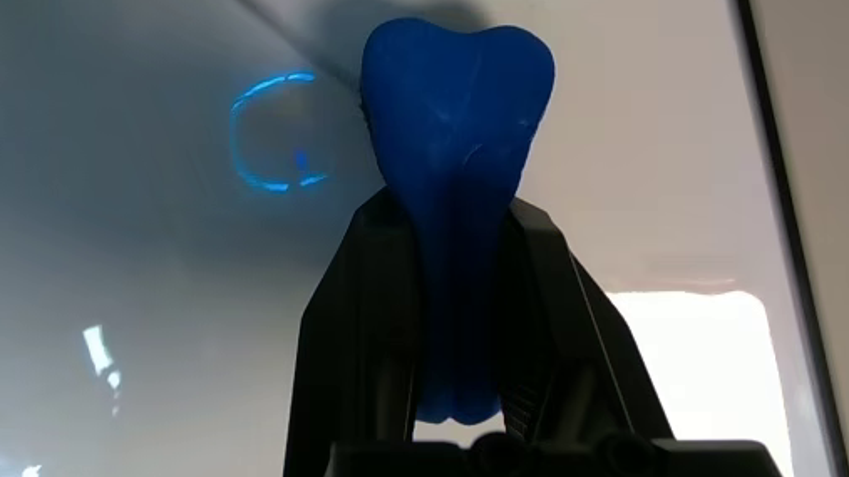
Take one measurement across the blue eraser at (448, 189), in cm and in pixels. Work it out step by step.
Physical size: about 7.2 cm
Endpoints: (430, 421), (461, 32)
Size in pixels = sqrt((461 - 430)^2 + (421 - 32)^2) = 390 px
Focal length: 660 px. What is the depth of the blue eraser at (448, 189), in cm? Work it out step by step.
Distance from the camera = focal length * physical size / size in pixels = 660 * 7.2 / 390 = 12.2 cm
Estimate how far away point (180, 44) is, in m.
0.14
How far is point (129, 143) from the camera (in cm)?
14.6
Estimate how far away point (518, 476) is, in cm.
6.1
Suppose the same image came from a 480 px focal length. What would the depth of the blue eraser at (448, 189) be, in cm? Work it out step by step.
Distance from the camera = focal length * physical size / size in pixels = 480 * 7.2 / 390 = 8.9 cm
